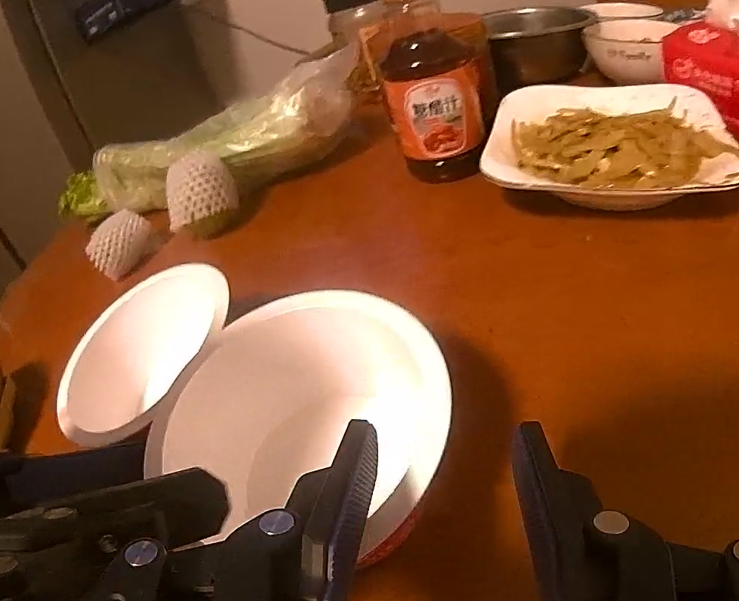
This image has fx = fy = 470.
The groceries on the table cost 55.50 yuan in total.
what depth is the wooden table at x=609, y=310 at ~0.191 metres
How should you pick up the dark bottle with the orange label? Grip it firmly around its body and keep it upright so that nothing spills.
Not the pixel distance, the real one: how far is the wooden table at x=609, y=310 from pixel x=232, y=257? ~0.259 metres
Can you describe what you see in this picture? A two-fingered gripper reaches over a wooden table holding empty white bowls, a dish of green food strips, a dark sauce bottle, bagged leafy vegetables and two items in white foam netting.
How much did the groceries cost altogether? The groceries cost 55.50 yuan altogether.
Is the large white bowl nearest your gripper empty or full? It is empty.
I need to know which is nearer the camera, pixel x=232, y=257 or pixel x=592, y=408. pixel x=592, y=408
